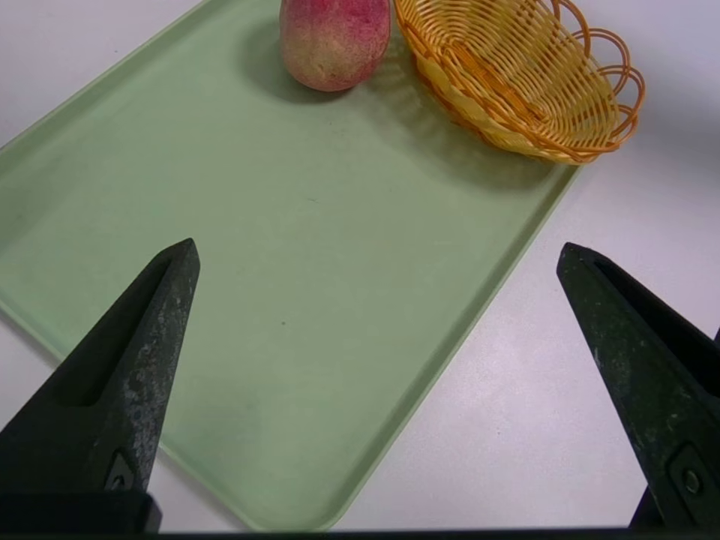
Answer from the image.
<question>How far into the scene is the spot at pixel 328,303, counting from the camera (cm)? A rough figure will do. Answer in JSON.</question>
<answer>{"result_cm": 28}</answer>
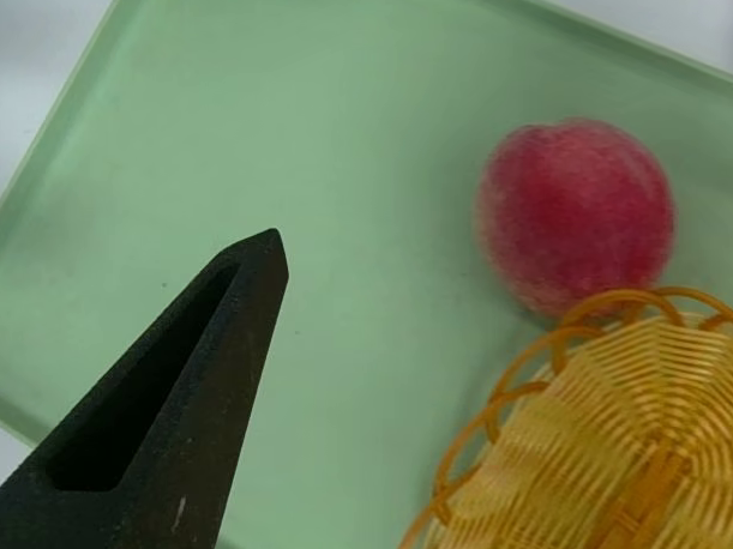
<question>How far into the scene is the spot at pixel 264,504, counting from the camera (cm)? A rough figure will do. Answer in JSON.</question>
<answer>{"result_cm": 33}</answer>
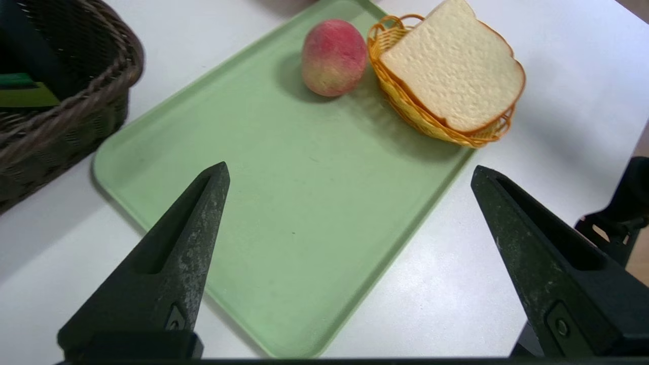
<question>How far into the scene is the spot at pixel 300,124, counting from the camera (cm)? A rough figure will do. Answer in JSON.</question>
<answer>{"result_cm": 35}</answer>
